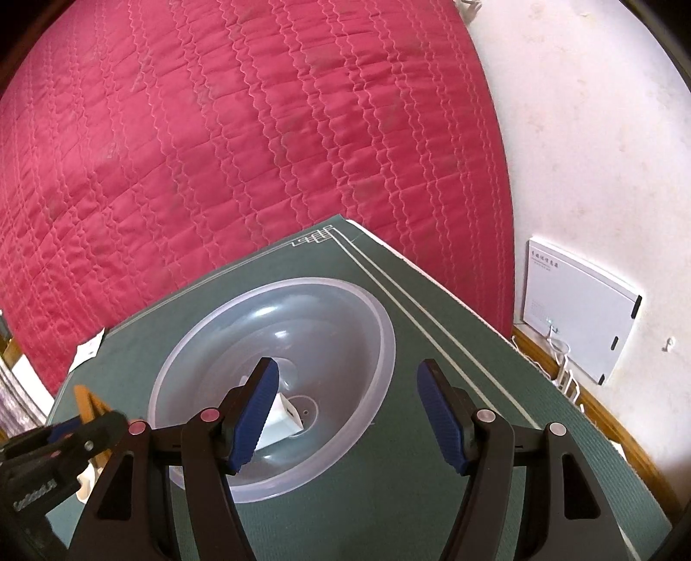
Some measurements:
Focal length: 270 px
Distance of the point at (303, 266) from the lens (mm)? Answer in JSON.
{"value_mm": 390}
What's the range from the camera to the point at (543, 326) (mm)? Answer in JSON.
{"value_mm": 697}
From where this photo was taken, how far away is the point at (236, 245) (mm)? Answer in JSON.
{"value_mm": 500}
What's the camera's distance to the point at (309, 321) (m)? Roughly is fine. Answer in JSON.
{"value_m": 0.26}
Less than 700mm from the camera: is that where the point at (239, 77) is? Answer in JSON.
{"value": true}
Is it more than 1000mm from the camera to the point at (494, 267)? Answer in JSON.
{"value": false}
